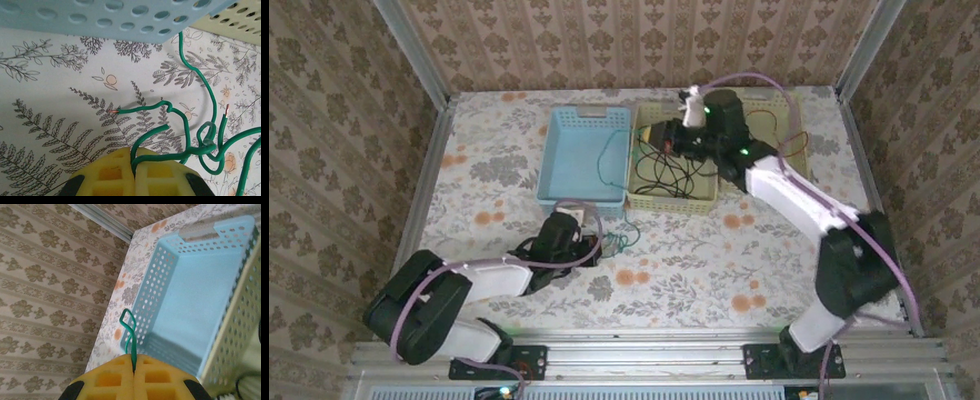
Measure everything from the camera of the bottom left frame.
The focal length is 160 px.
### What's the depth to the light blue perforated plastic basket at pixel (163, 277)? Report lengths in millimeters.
414 mm

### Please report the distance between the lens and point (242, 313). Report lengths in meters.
0.225 m

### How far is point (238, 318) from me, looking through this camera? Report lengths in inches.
8.6 in

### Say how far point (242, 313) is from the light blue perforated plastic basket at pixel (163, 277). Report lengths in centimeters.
21.8 cm

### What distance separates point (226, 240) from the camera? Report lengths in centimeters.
28.7 cm

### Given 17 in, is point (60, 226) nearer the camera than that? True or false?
False

